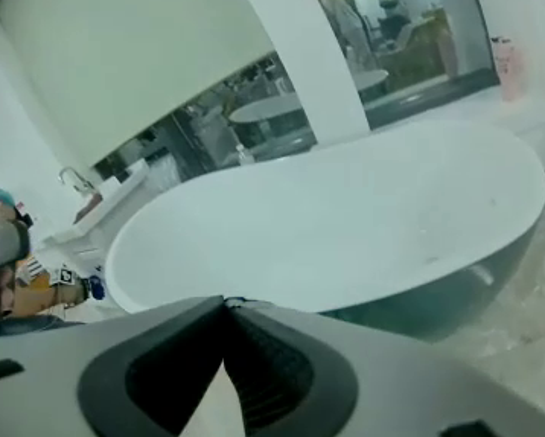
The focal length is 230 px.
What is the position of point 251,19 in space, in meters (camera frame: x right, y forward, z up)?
(-0.047, 0.708, 0.783)

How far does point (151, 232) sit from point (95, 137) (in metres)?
0.954

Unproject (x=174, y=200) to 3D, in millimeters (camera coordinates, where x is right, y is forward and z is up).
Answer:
(-419, 920, 73)

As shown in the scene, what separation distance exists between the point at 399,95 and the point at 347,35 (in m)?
0.394

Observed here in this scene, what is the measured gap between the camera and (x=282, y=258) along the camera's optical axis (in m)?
1.005

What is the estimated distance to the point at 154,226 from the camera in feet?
2.744

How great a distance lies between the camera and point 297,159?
0.887 meters

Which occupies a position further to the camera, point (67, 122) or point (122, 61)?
point (67, 122)

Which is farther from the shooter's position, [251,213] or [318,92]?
[251,213]

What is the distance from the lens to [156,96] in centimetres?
95.2

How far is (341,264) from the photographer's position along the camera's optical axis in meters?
0.953

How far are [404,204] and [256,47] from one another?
0.847m

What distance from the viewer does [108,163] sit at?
148.7 cm

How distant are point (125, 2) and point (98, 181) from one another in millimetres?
1275

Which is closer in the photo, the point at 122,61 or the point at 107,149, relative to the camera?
the point at 122,61

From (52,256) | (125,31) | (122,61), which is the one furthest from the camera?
(52,256)

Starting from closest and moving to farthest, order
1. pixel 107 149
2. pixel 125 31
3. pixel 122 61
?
pixel 125 31 → pixel 122 61 → pixel 107 149

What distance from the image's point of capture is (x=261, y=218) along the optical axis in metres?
0.978

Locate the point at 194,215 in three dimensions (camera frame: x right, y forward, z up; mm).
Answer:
(-333, 945, 9)

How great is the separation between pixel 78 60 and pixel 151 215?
3.504 feet

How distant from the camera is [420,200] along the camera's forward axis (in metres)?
0.809

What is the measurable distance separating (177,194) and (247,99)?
73.3 cm

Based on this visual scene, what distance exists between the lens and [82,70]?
0.859 metres
